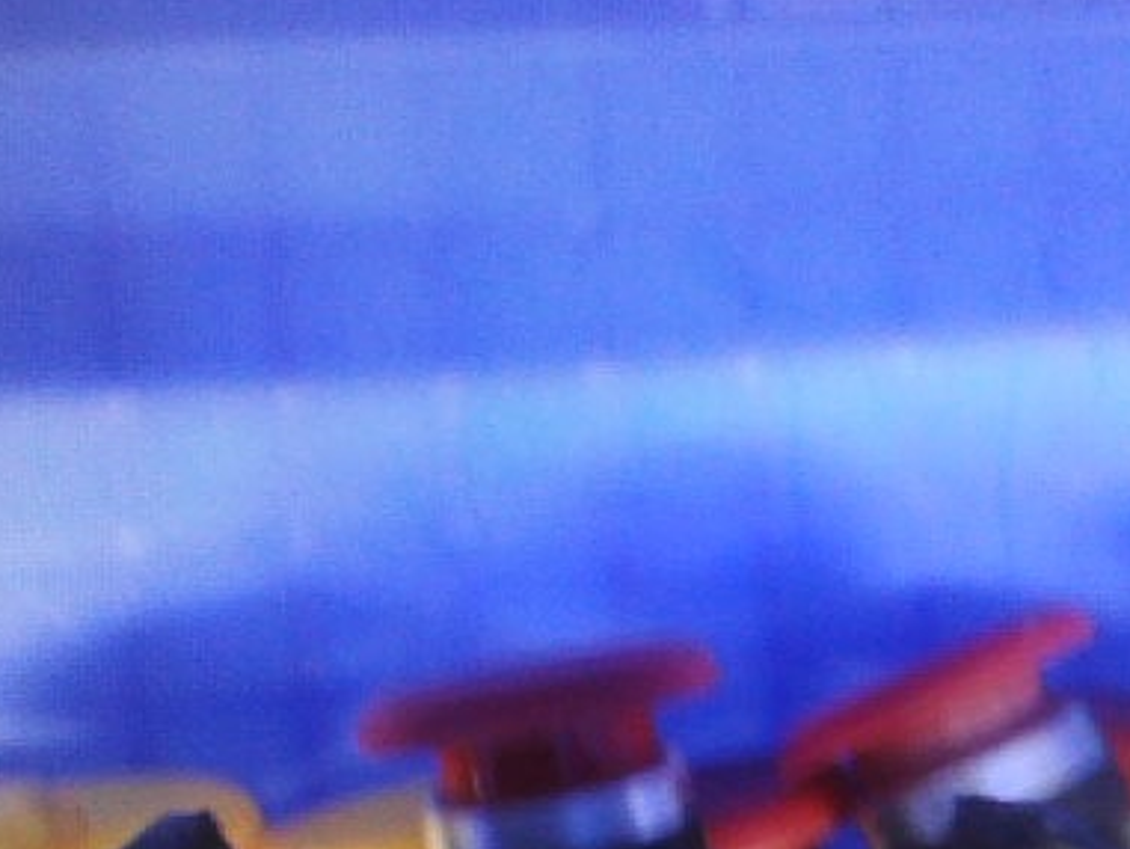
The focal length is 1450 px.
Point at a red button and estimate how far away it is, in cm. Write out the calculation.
Position in the image: (547, 728)
Edge pixels: (531, 667), (557, 795)
Size in pixels = sqrt((557 - 531)^2 + (795 - 667)^2) = 131 px
Actual size ≈ 1.3 cm
Depth = focal length * actual size / size in pixels = 1450 * 1.3 / 131 = 14.4 cm
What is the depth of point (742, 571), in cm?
20.2
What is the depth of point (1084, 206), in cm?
21.0
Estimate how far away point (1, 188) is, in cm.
19.4
